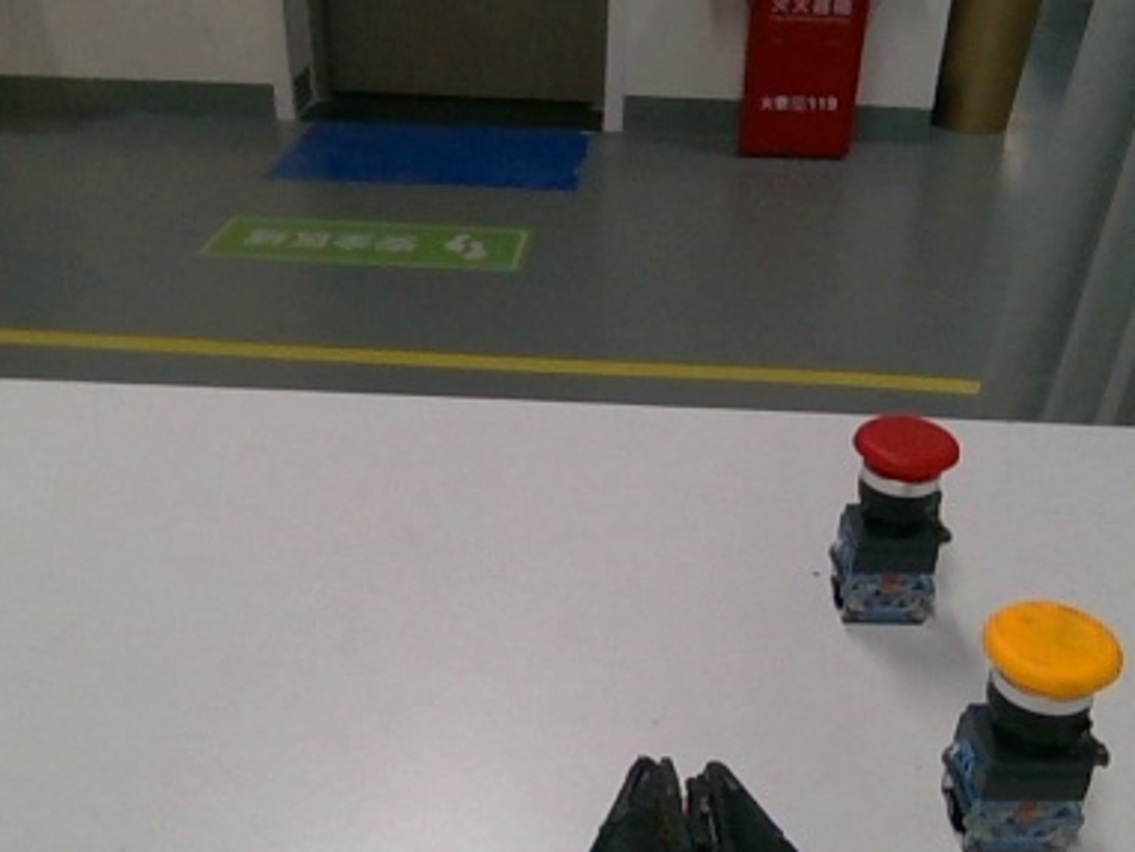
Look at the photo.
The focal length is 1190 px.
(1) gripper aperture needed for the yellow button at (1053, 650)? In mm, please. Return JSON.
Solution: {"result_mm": 36}
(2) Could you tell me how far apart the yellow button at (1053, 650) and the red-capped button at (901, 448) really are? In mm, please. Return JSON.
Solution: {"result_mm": 119}
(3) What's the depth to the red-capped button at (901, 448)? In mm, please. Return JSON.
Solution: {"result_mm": 427}
